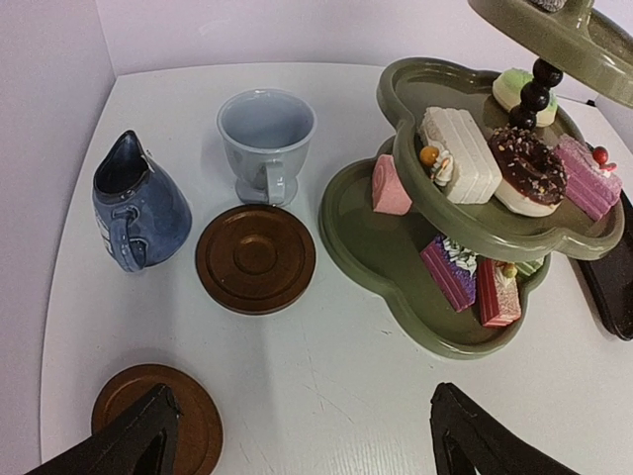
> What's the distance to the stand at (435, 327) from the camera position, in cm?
About 28.3 cm from the camera.
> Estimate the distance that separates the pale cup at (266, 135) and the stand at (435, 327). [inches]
Approximately 9.6 in.
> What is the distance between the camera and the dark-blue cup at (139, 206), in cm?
That's 24.5 cm.
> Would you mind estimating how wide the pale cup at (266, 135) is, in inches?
It measures about 2.8 in.
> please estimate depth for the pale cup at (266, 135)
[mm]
The pale cup at (266, 135) sits about 325 mm away.
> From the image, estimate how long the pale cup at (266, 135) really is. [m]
My estimate is 0.113 m.
